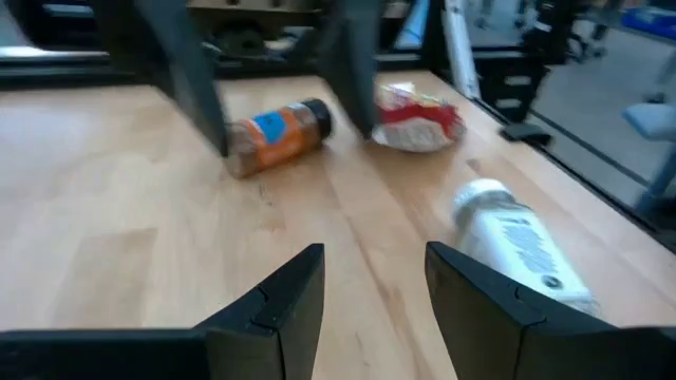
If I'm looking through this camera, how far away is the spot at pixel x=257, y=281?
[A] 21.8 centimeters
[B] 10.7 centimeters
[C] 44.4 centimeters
[A]

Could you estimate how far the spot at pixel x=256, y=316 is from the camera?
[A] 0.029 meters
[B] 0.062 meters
[B]

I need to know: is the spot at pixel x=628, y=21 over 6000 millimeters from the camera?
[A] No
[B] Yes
[A]

